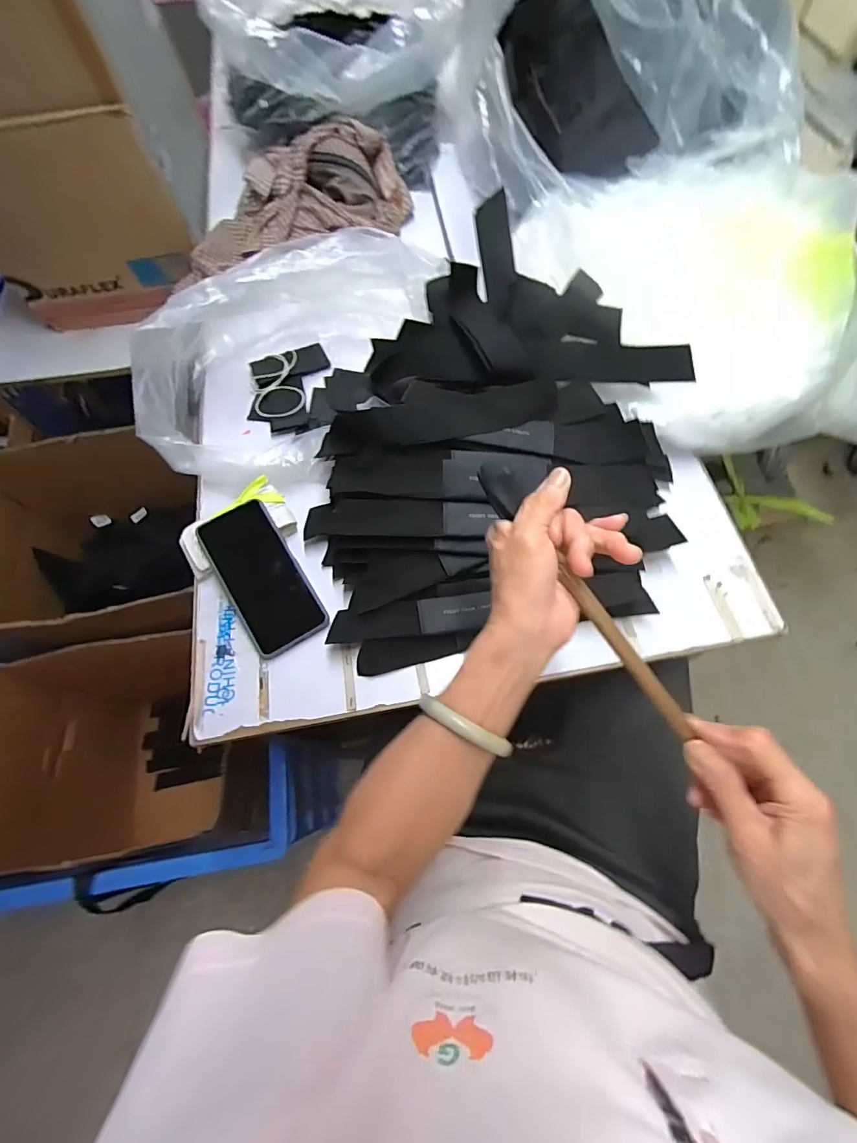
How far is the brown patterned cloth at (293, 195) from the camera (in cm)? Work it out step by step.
Edge pixels: (190, 262), (413, 203)
Real size across the line of sight ≈ 36.5 cm
Size in the image = √((413 - 190)² + (262 - 203)²) = 231 px
Focal length ≈ 460 px
Depth = focal length · real size / size in the image = 460 · 36.5 / 231 = 72.7 cm
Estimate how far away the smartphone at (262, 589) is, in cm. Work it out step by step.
Edge pixels: (226, 511), (299, 643)
Real size across the line of sight ≈ 16.3 cm
Size in the image = √((299 - 226)² + (643 - 511)²) = 151 px
Depth = focal length · real size / size in the image = 460 · 16.3 / 151 = 49.7 cm
